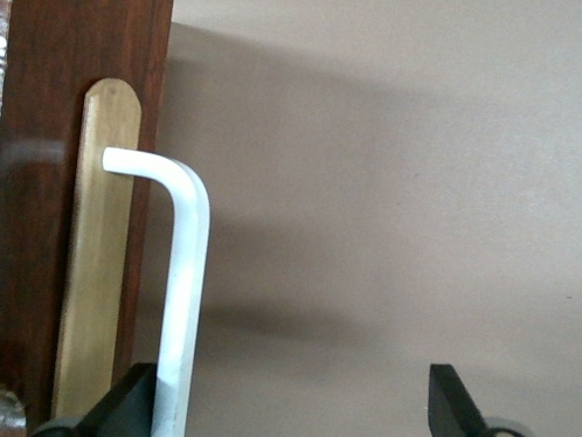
**Sideways and up-down adjustment to point the claw at the white handle at <177, 317>? Roughly is fine.**
left 35 millimetres and up 34 millimetres

